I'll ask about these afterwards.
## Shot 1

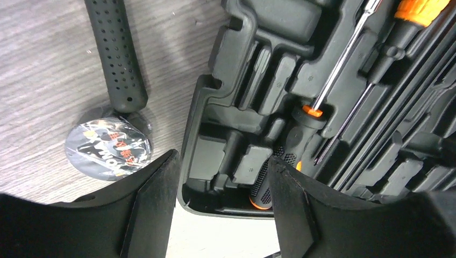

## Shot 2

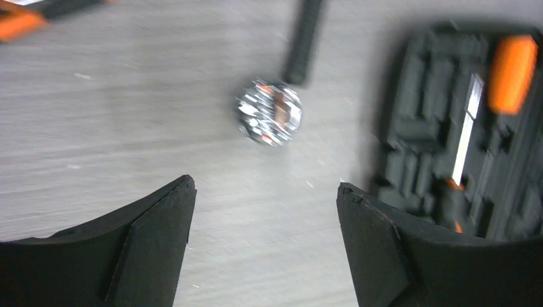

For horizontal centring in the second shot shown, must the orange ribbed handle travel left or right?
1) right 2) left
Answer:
2
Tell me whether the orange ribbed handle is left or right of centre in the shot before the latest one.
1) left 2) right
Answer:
2
